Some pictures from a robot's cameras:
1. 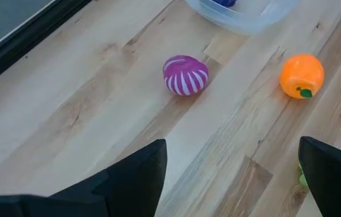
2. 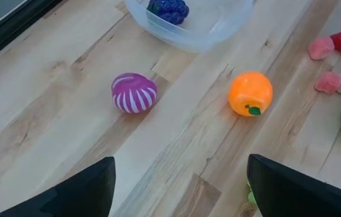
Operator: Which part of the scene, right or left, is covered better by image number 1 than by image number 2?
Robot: left
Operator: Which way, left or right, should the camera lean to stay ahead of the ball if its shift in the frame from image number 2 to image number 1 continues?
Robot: right
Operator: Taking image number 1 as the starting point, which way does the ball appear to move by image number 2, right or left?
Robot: left
